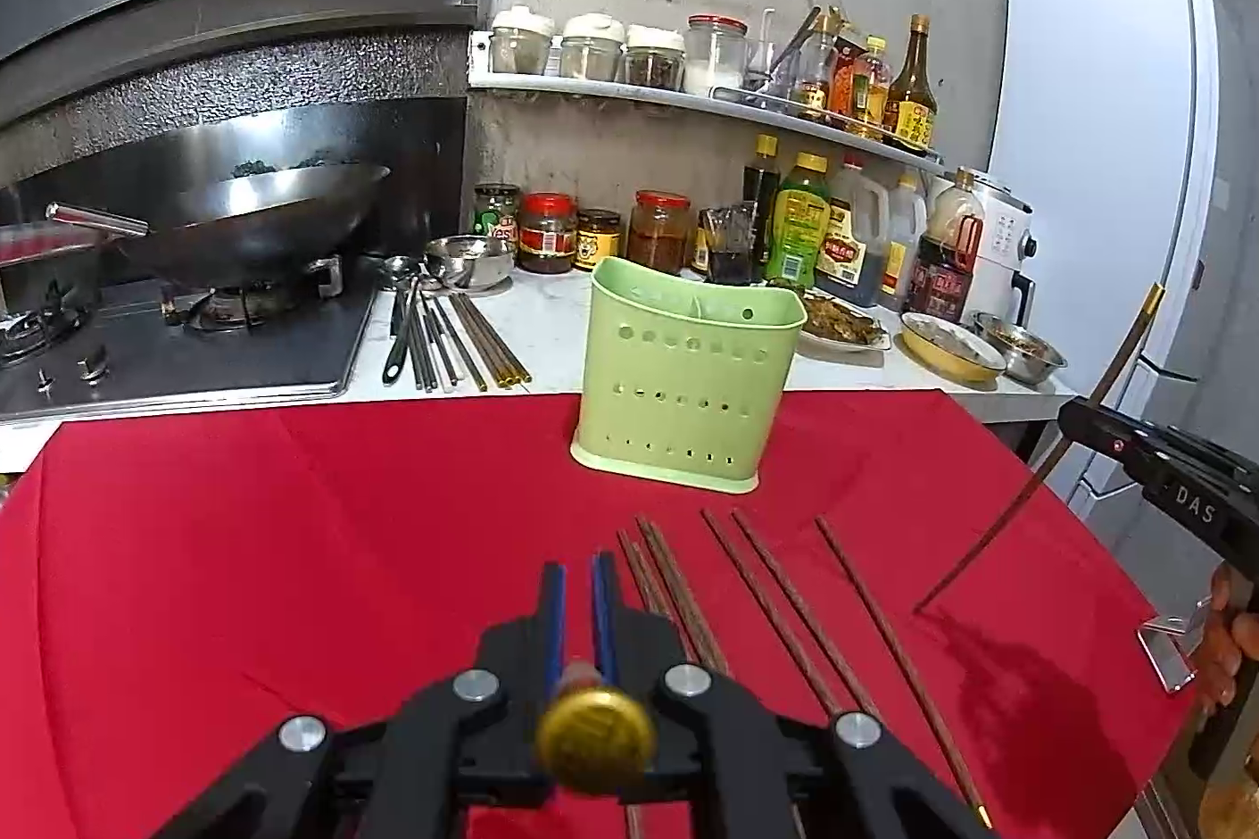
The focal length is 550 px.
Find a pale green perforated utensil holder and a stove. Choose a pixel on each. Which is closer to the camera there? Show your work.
Pale green perforated utensil holder: pixel (684, 369), depth ≈ 34.6 cm
Stove: pixel (153, 349), depth ≈ 48.7 cm
Depths: 34.6 < 48.7
Answer: pale green perforated utensil holder
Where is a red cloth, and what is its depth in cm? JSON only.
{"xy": [178, 583], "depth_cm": 26.2}
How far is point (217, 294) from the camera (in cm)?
54.7
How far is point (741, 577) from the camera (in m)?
0.320
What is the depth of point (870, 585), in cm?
31.7
